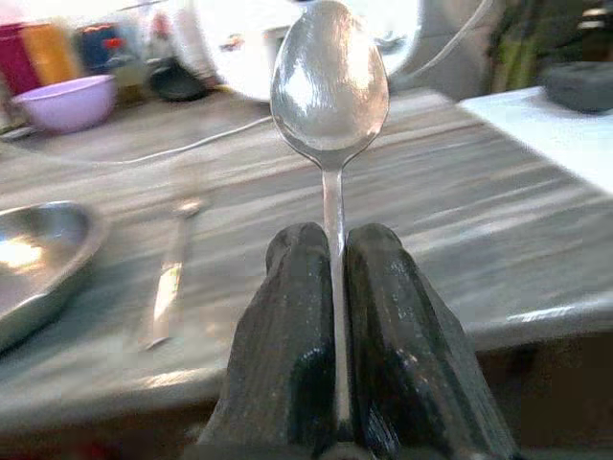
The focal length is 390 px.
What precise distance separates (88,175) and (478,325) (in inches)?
15.99

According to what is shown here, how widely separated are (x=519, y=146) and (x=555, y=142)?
34mm

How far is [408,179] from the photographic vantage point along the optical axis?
295mm

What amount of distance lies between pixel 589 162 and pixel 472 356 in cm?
29.0

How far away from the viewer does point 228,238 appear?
0.262 m

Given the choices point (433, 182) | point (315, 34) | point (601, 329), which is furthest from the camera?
point (433, 182)

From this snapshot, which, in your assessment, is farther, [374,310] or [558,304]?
[558,304]

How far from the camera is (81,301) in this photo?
22.4 cm

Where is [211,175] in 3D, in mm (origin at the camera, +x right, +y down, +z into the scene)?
(-87, -42, 360)

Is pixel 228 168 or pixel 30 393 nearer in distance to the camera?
pixel 30 393

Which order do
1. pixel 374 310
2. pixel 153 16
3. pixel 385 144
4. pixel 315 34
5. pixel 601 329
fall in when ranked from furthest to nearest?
pixel 153 16, pixel 385 144, pixel 601 329, pixel 315 34, pixel 374 310

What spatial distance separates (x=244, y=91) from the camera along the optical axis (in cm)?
49.4

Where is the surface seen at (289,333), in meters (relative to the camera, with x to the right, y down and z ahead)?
(-0.002, 0.017, 0.060)

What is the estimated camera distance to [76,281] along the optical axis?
21.6 cm

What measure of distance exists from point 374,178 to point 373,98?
7.16 inches

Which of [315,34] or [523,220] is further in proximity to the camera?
[523,220]

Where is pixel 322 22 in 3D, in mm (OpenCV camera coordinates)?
(5, -63, 123)

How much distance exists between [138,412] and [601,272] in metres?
0.224

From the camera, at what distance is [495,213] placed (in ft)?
0.779

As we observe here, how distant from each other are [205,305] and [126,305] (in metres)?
0.047

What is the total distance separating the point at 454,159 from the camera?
12.30 inches

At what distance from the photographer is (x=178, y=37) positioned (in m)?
0.667

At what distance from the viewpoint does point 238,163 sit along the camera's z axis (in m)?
0.376
